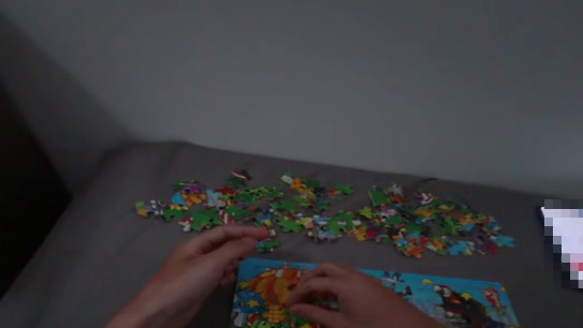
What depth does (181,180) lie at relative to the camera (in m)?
0.441

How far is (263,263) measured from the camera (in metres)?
0.349

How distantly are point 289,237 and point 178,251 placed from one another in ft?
0.517

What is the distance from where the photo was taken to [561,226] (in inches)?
20.02

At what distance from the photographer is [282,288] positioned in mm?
321

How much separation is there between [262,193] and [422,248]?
21.4 centimetres

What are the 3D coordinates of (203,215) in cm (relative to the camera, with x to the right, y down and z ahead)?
(-10.3, 7.6, 39.4)

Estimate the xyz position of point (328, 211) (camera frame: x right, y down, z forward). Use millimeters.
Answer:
(46, 77, 436)

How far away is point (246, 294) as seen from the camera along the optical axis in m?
0.311

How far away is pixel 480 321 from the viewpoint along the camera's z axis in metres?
0.329

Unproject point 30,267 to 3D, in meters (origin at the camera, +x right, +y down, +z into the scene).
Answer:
(-0.260, 0.129, 0.298)

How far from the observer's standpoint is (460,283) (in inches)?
14.77

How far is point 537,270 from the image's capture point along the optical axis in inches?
16.18

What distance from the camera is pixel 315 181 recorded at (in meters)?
0.482
